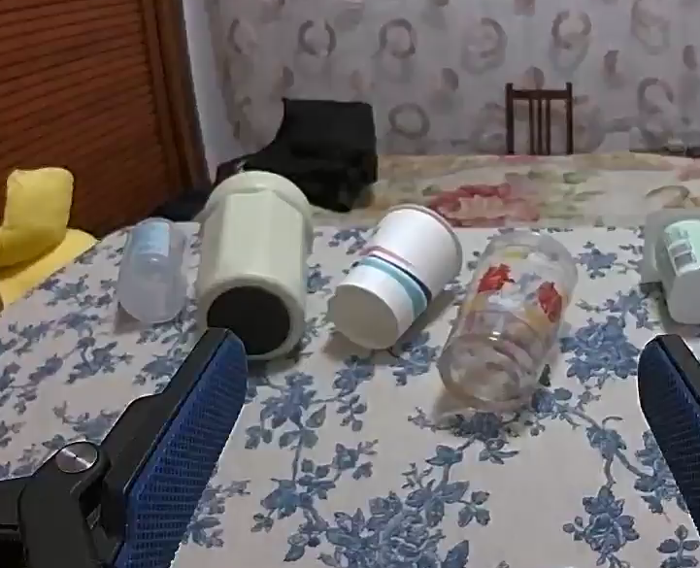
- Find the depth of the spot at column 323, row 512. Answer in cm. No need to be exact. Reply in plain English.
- From the lens, the spot at column 323, row 512 is about 27 centimetres away.
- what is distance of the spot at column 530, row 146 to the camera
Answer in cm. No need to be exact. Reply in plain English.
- The depth of the spot at column 530, row 146 is 208 centimetres.
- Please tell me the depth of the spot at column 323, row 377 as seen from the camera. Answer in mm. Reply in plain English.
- The spot at column 323, row 377 appears at a camera distance of 359 millimetres.
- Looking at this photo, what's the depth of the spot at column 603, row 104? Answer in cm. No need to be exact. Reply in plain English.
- The spot at column 603, row 104 sits 193 centimetres from the camera.
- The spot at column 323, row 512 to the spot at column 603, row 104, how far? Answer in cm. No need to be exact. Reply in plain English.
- The real-world distance between the spot at column 323, row 512 and the spot at column 603, row 104 is approximately 204 centimetres.
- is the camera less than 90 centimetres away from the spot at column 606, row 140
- no
